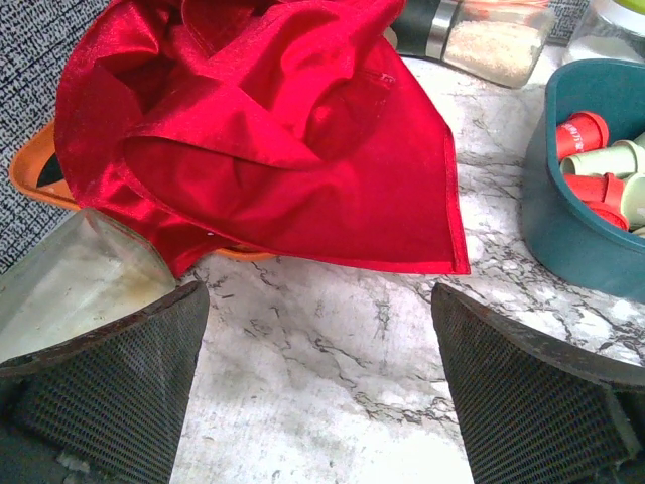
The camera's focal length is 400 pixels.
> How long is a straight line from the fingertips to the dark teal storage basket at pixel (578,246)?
approximately 15.6 cm
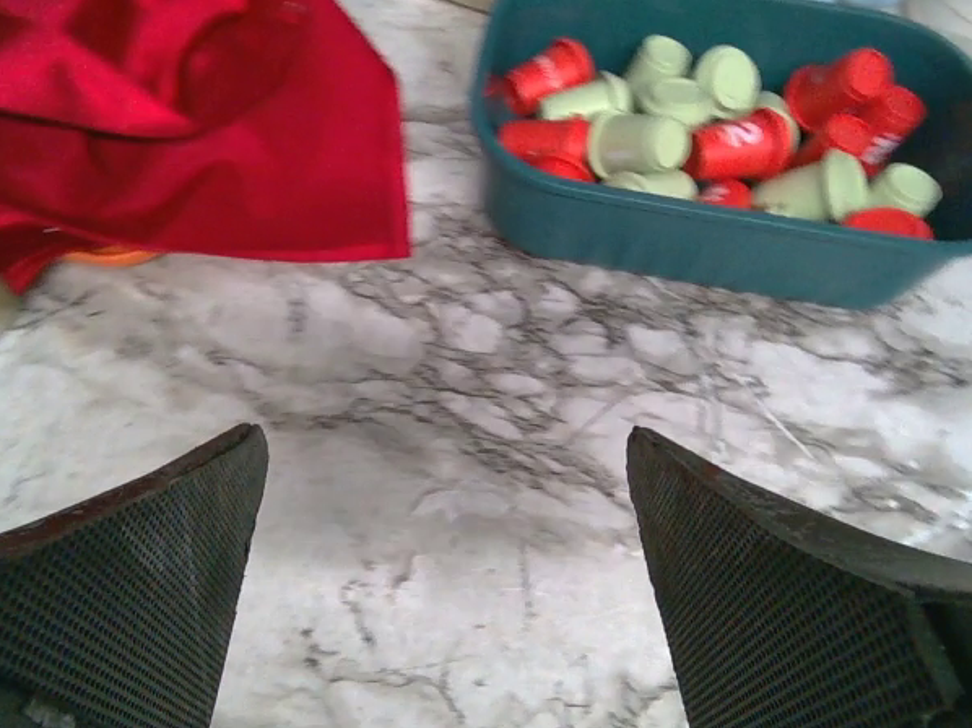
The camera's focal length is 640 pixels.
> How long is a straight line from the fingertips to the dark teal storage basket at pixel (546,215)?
approximately 16.0 cm
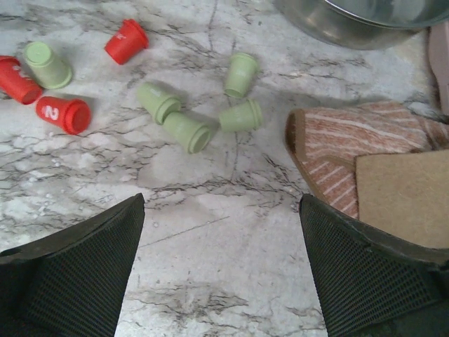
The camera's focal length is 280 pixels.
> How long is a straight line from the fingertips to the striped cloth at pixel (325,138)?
approximately 15.9 cm
